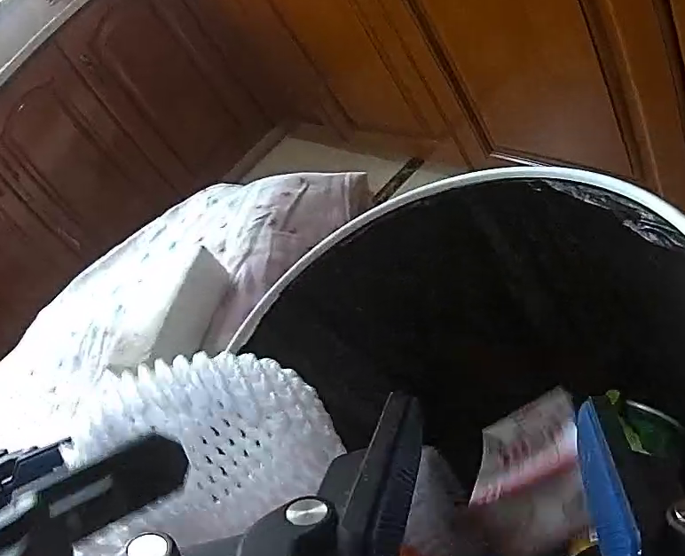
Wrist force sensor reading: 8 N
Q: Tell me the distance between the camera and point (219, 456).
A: Approximately 5.7 inches
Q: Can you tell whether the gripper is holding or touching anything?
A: A white foam mesh is right by the gripper, but it isn't clear whether the gripper is holding or touching anything.
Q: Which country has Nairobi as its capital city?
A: Kenya
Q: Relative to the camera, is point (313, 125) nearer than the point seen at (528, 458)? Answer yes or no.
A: No
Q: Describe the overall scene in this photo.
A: A round container with a dark interior and a pale rim stands on a light floor in front of brown wooden cabinets, with some crumpled items inside it. Beside it are a pale patterned cloth, a white block-like object and a white foam mesh. Black gripper parts, one with a blue pad, reach in from the bottom of the view.
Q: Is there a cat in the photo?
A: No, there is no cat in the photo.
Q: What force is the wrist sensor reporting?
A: The wrist sensor is reporting 8 N.
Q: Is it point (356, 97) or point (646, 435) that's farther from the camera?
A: Point (356, 97)
